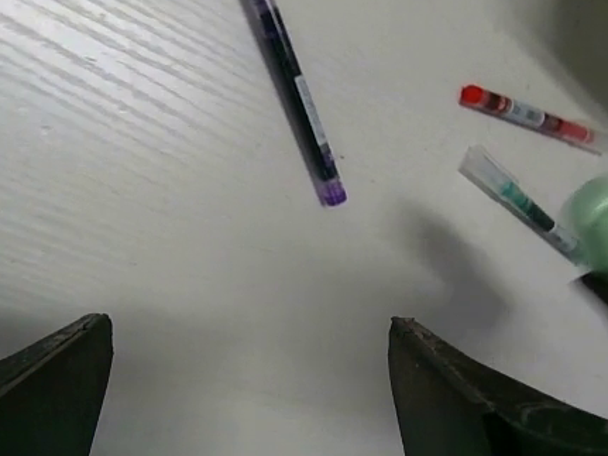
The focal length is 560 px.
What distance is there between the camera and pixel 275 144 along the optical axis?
0.23m

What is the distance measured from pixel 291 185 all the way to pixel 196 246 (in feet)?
0.16

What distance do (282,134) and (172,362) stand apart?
0.344 feet

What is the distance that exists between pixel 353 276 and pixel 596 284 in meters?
0.10

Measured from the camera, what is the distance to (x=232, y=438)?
243 mm

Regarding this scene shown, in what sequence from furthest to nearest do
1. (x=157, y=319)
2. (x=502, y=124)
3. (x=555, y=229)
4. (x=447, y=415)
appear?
(x=555, y=229) → (x=502, y=124) → (x=157, y=319) → (x=447, y=415)

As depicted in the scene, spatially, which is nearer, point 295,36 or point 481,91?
point 295,36

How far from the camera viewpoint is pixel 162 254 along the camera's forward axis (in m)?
0.21

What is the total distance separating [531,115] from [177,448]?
250mm

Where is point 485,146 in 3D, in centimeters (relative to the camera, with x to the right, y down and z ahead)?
(9.7, -4.4, 30.8)

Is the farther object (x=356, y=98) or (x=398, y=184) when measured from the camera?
(x=398, y=184)

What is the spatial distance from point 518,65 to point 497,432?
0.902ft

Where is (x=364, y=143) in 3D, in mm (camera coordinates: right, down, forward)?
(28, -39, 261)

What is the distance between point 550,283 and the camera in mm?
363

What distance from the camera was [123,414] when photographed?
8.36 inches

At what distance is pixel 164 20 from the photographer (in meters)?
0.20

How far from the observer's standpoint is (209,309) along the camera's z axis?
228 mm

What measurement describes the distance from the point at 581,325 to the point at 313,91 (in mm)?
273

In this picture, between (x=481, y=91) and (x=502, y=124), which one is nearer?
(x=481, y=91)

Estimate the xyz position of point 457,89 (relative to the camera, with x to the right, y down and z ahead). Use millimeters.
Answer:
(77, -69, 289)

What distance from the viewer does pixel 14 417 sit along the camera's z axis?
0.09 meters

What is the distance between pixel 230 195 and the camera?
0.741 feet

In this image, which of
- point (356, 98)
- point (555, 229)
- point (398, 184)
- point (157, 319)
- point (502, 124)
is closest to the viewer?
point (157, 319)
